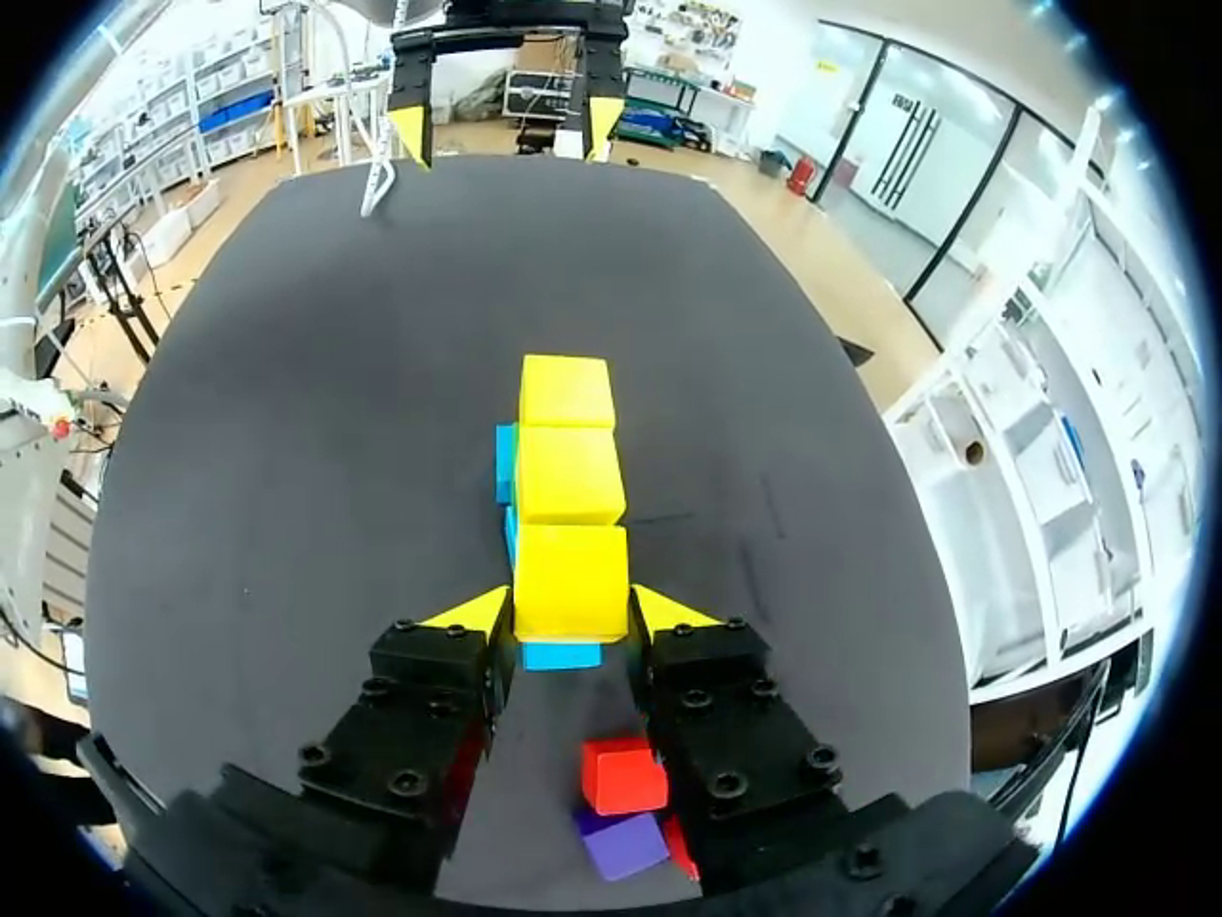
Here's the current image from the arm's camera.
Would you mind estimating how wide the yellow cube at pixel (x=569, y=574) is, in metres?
Something like 0.030 metres.
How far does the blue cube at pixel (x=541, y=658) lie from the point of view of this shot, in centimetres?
It's roughly 14.4 centimetres from the lens.
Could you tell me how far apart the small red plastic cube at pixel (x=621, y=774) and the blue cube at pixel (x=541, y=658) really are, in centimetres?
Looks like 6.1 centimetres.
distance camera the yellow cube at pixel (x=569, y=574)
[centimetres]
Around 10.5 centimetres.
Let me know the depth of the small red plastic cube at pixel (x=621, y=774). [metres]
Around 0.120 metres.
